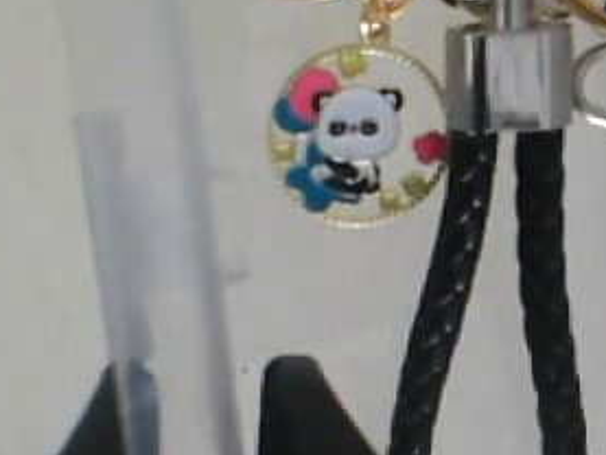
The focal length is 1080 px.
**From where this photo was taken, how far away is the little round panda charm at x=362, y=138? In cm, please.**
About 14.5 cm.

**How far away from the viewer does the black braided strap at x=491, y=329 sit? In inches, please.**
About 9.8 in.

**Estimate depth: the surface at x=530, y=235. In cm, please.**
About 13.9 cm.

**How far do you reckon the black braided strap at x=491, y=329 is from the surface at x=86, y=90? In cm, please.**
About 10.4 cm.

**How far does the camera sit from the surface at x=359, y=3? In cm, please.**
About 14.1 cm.

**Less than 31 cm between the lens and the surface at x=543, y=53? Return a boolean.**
True

